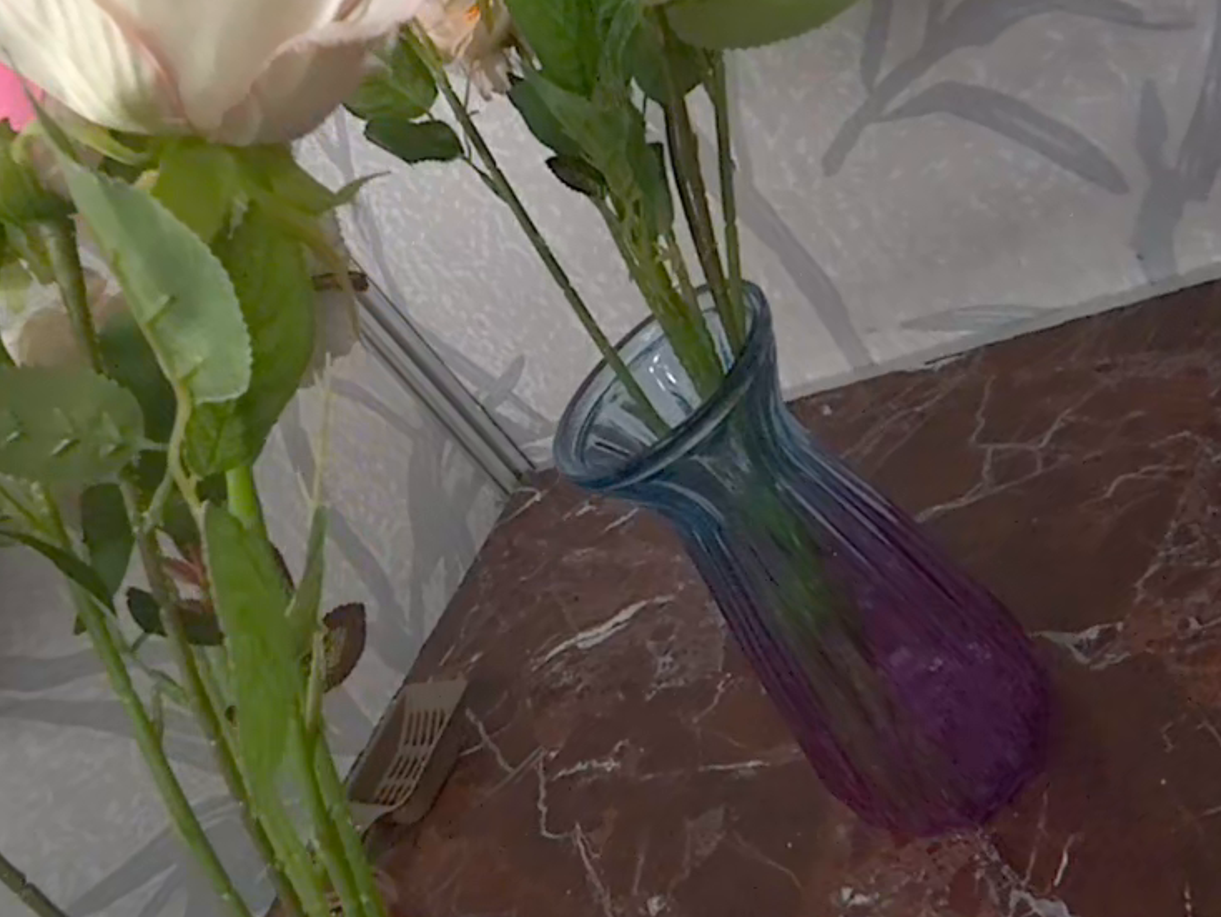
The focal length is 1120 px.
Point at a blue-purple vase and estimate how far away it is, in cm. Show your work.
Position in the image: (830, 596)
Edge pixels: (624, 339), (1012, 799)
Apparent span = sqrt((1012 - 624)^2 + (799 - 339)^2) = 602 px
Actual span ≈ 23.6 cm
Distance = focal length * actual span / apparent span = 1120 * 23.6 / 602 = 43.9 cm
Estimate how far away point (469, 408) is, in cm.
106.0
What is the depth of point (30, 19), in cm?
17.6
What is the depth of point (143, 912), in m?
0.829
